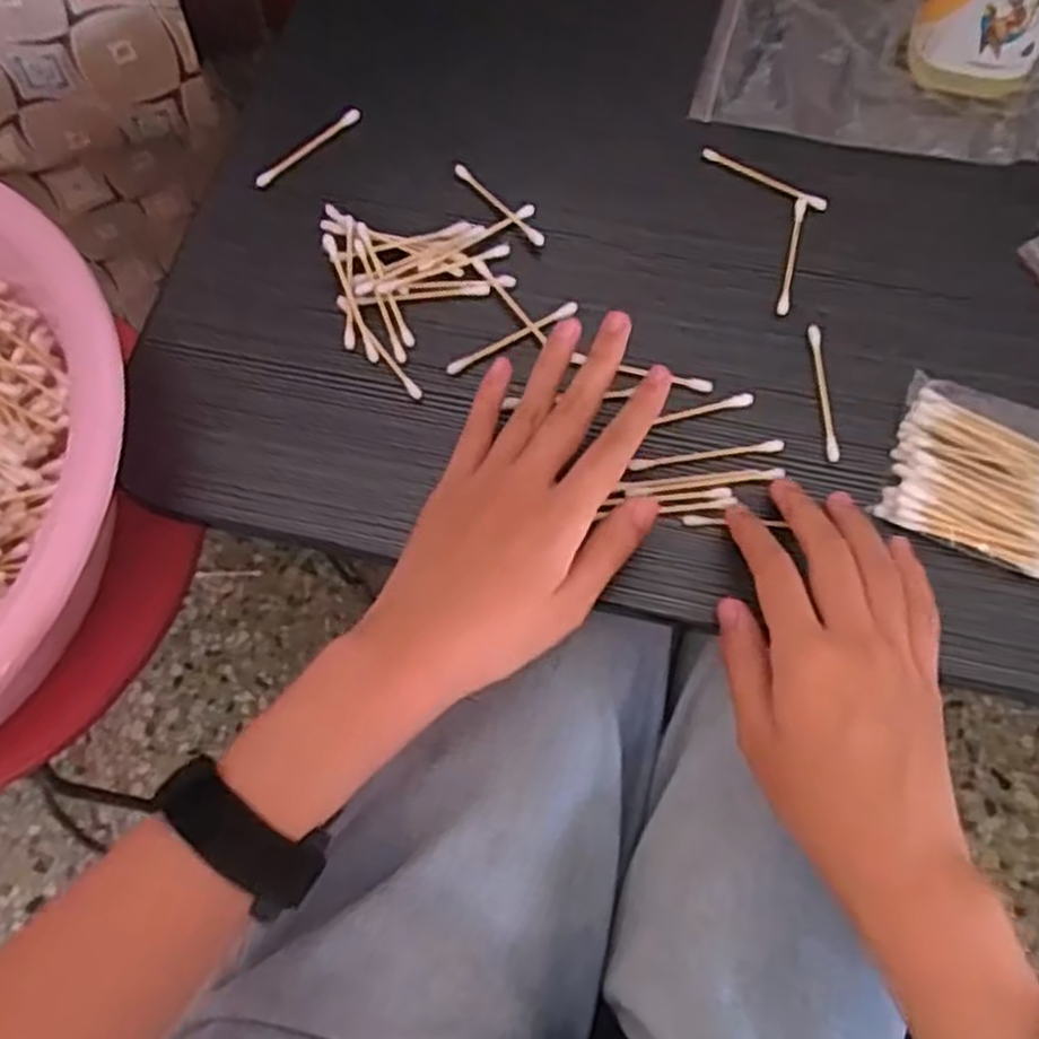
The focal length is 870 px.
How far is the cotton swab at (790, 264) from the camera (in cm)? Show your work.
Edge pixels: (802, 197), (781, 318)
True size ≈ 6.0 cm
Size in pixels = √((802 - 781)² + (318 - 197)²) = 123 px
Distance = focal length × true size / size in pixels = 870 × 6.0 / 123 = 42.4 cm
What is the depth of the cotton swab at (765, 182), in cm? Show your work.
Edge pixels: (702, 152), (826, 208)
True size ≈ 6.9 cm
Size in pixels = √((826 - 702)² + (208 - 152)²) = 136 px
Distance = focal length × true size / size in pixels = 870 × 6.9 / 136 = 44.1 cm
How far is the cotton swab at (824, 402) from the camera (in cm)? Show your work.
Edge pixels: (812, 323), (834, 463)
True size ≈ 6.5 cm
Size in pixels = √((834 - 812)² + (463 - 323)²) = 142 px
Distance = focal length × true size / size in pixels = 870 × 6.5 / 142 = 39.8 cm
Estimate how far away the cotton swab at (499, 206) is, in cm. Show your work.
Edge pixels: (453, 170), (544, 237)
True size ≈ 5.7 cm
Size in pixels = √((544 - 453)² + (237 - 170)²) = 113 px
Distance = focal length × true size / size in pixels = 870 × 5.7 / 113 = 43.9 cm
